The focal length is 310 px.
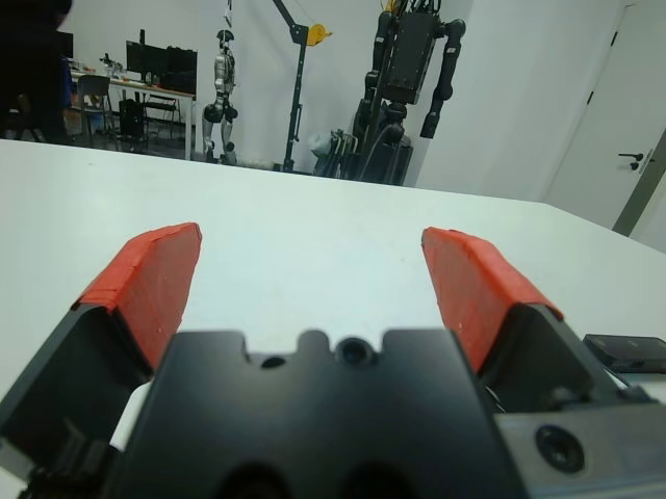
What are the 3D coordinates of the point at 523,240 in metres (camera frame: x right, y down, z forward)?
(0.340, -0.035, 0.507)

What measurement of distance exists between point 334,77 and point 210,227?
261.2 centimetres

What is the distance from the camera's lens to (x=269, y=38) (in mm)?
2391

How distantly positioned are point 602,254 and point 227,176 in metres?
0.65

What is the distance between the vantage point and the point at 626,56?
1.84m

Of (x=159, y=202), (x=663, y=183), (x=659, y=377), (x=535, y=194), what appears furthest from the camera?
(x=535, y=194)

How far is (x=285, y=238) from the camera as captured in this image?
352 millimetres

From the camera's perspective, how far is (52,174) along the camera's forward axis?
1.356 feet

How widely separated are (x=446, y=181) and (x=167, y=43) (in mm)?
2599

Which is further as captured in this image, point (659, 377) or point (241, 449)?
point (659, 377)

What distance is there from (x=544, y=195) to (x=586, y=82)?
0.79m

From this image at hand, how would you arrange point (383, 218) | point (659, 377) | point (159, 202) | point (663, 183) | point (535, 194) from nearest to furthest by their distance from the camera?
1. point (659, 377)
2. point (159, 202)
3. point (383, 218)
4. point (663, 183)
5. point (535, 194)

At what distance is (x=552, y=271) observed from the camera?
40.3 cm

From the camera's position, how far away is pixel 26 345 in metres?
0.16

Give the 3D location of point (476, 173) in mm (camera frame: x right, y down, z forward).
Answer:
(1220, -675, 2364)

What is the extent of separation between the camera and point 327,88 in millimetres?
2538

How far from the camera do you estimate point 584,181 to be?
2.12 metres

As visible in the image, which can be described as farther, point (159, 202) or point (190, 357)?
point (159, 202)

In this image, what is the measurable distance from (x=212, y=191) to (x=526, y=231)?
0.54m

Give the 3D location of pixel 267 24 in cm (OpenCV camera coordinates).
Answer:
(-35.2, -179.5, 234.9)

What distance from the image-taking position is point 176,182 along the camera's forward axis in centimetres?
47.2

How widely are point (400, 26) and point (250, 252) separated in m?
1.43

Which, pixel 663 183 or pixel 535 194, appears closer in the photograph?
pixel 663 183
